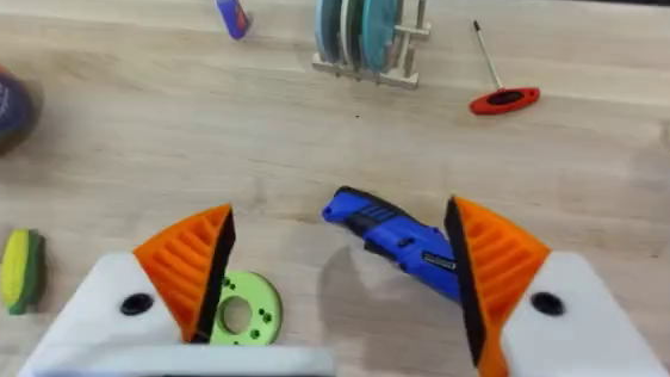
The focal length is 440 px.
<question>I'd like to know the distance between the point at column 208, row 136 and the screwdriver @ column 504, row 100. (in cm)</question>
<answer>34.6cm</answer>
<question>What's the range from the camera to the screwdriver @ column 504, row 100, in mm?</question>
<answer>492mm</answer>
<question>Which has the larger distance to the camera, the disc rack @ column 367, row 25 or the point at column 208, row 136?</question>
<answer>the point at column 208, row 136</answer>
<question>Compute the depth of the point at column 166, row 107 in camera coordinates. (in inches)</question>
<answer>21.1in</answer>
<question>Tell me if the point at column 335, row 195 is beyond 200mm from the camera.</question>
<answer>yes</answer>
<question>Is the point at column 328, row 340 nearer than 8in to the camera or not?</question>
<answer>no</answer>
